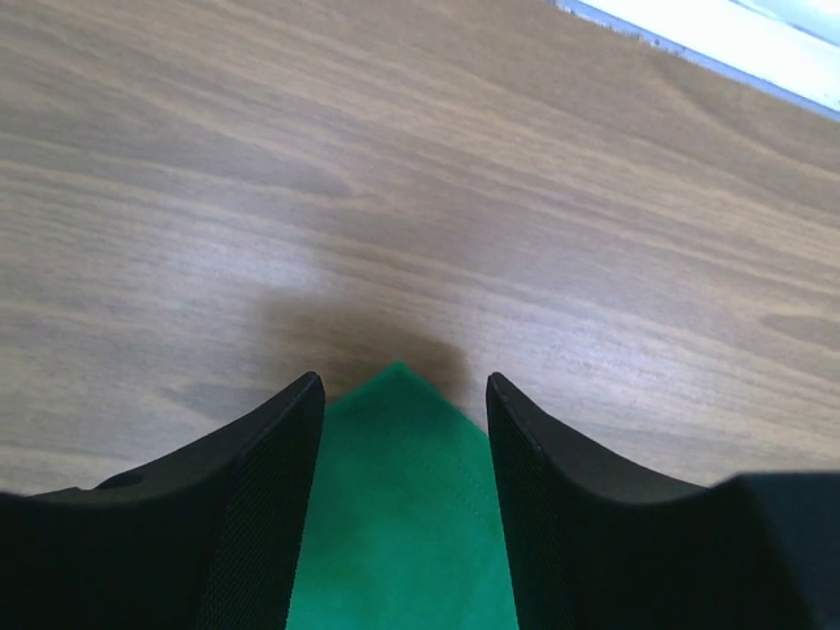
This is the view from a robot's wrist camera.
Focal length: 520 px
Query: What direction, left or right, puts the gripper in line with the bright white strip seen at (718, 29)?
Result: It's right for the bright white strip seen at (718, 29).
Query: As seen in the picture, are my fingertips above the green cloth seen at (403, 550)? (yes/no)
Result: Yes.
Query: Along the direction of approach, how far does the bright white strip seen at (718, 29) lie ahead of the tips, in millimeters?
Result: 107 millimeters.
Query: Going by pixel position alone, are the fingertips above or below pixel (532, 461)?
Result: The fingertips appear above pixel (532, 461) in the picture.
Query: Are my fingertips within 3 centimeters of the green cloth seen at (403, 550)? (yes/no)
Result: no
